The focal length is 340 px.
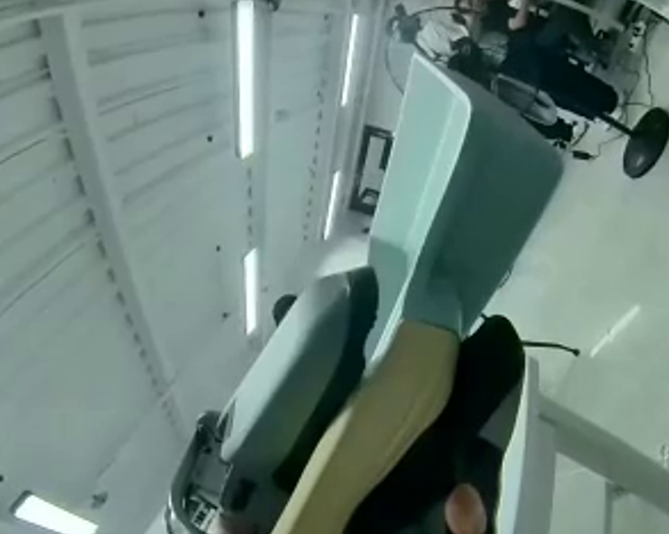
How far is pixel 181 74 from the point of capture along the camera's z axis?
2383mm

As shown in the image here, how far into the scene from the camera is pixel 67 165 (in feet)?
5.56

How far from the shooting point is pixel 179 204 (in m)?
2.77

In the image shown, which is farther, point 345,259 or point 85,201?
point 345,259

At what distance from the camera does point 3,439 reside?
139.1cm

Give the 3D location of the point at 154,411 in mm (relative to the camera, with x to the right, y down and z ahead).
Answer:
(-1888, 1436, 3060)

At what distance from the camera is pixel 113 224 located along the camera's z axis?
1.97m

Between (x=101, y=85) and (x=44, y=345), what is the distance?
164.6 cm

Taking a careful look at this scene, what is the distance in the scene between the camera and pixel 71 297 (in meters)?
1.90

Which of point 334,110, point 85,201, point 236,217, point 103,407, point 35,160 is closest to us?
point 35,160

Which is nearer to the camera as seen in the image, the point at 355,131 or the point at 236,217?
the point at 236,217

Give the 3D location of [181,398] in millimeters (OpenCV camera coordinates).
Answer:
(-1717, 1410, 3425)

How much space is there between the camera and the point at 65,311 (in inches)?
73.00

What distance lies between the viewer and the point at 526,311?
100.92 inches

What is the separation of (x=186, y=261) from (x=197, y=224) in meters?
0.35

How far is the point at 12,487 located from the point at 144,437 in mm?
1605

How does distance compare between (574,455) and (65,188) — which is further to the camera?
(65,188)

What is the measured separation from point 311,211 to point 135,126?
3591 millimetres

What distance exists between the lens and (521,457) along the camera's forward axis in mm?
297

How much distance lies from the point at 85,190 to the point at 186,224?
1097 mm

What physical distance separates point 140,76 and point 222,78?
0.92 meters

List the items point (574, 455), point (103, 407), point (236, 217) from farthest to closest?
point (236, 217) → point (103, 407) → point (574, 455)

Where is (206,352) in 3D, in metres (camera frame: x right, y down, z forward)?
(-1.499, 0.955, 3.799)
